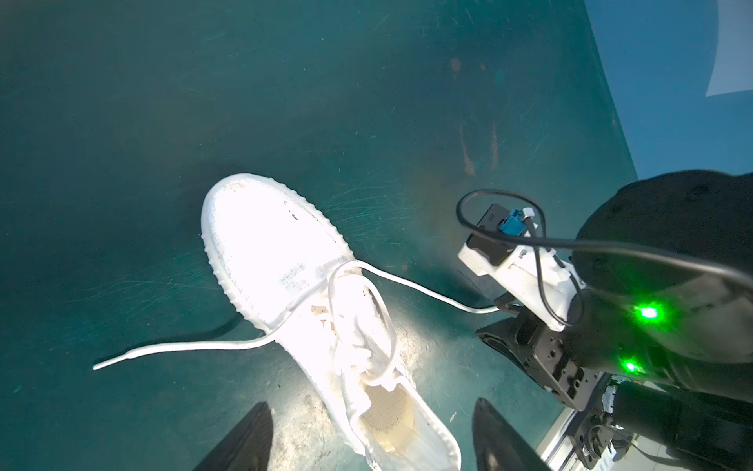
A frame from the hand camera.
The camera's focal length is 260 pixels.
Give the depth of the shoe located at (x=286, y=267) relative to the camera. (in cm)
18.8 cm

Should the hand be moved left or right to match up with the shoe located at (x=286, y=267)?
Left

